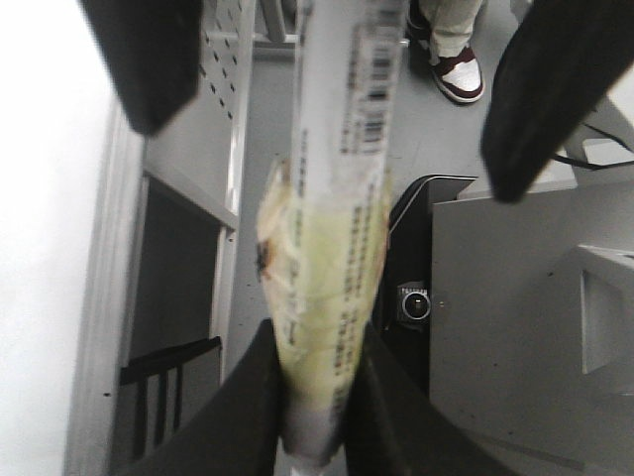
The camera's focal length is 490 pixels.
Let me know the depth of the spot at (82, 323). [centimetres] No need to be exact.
23 cm

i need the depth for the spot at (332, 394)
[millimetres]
95 mm

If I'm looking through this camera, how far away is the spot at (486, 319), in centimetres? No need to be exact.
66 cm

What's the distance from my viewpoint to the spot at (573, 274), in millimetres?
508 mm

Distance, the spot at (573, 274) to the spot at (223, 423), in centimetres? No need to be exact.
52 cm

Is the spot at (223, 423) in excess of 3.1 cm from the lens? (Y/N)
Y

